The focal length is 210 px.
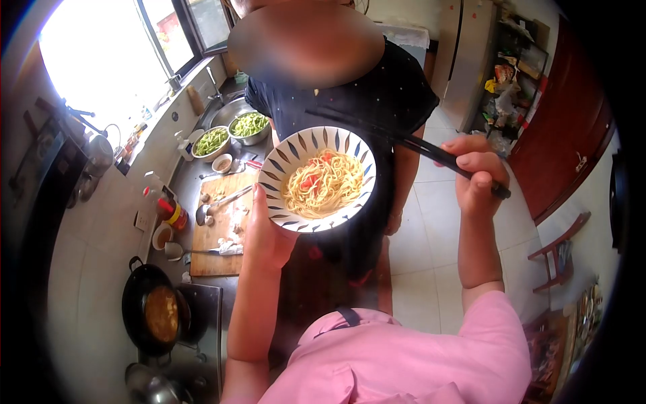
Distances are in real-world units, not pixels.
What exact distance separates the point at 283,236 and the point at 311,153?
0.15 meters

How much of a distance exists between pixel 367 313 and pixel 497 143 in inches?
99.81

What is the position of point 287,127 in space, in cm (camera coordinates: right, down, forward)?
(-5.1, -16.6, 44.8)

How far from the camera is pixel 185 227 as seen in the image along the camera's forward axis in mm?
874

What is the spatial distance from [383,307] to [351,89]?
1371mm

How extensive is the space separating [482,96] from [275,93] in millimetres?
2597

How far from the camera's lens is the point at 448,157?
16.2 centimetres

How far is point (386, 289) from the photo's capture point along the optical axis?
129.3cm

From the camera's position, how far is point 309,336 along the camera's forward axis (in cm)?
42.4

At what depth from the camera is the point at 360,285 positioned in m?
1.25

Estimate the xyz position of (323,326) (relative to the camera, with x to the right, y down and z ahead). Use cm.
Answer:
(3.3, 31.0, 44.4)

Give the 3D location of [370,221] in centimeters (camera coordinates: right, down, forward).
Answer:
(19.3, 6.5, 64.0)

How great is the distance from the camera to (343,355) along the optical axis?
0.806ft

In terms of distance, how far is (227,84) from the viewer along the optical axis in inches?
65.19

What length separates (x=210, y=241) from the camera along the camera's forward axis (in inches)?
31.83

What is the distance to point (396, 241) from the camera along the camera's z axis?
4.982ft
